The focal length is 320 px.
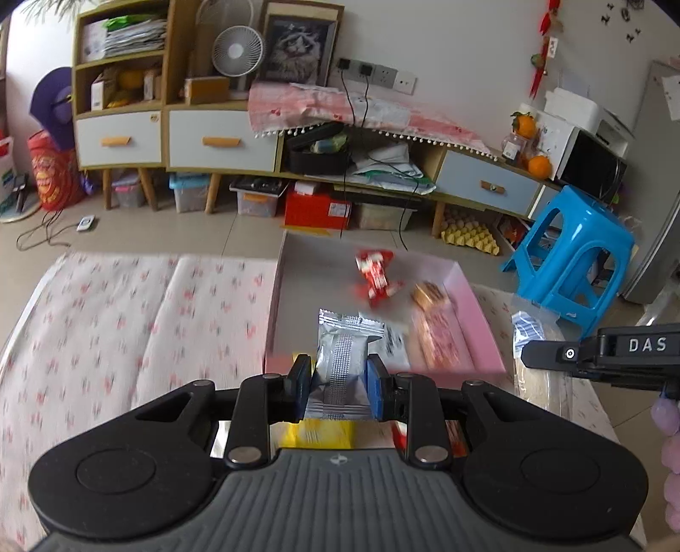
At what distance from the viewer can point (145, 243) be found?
0.886m

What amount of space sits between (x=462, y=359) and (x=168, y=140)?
101.1cm

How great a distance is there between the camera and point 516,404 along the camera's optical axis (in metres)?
0.077

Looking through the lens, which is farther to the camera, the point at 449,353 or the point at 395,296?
the point at 395,296

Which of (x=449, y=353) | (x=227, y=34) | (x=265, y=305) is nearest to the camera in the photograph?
(x=449, y=353)

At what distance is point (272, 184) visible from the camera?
101.1 centimetres

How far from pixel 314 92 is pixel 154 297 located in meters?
0.845

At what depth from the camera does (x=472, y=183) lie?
1.036m

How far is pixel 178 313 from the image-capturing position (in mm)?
319

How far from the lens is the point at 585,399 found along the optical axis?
0.332 m

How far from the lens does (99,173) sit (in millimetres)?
904

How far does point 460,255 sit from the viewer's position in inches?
46.23

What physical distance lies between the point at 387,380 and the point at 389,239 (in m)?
1.080

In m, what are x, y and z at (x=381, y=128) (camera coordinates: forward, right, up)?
(0.896, 0.139, 0.501)

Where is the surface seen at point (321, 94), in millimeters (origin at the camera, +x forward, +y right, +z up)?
(868, -50, 616)

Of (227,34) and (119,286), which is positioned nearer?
(119,286)

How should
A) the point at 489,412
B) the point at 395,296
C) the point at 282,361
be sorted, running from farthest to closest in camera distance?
the point at 395,296 > the point at 282,361 > the point at 489,412

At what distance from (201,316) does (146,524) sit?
0.314m

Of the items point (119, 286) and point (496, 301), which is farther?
point (496, 301)

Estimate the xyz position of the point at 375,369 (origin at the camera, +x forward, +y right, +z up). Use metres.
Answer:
(0.123, 0.015, -0.032)

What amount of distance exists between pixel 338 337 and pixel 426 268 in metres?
0.327

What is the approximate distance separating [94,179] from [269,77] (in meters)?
0.782

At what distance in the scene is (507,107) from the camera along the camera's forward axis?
1062 mm
